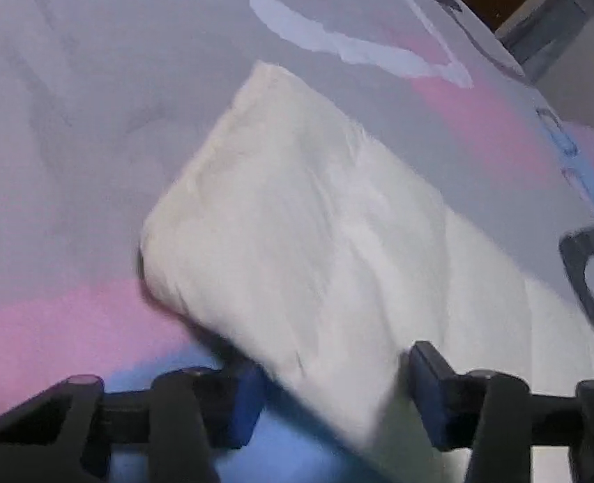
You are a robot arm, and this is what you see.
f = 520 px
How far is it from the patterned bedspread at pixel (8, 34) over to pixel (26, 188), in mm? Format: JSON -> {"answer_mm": 59}
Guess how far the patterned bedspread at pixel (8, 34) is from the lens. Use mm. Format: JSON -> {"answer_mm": 141}
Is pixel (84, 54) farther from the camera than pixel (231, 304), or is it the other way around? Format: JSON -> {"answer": "pixel (84, 54)"}
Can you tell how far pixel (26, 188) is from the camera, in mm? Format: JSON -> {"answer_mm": 125}
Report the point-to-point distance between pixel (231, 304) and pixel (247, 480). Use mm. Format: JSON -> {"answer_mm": 44}
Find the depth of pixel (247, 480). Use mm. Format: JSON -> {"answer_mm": 117}
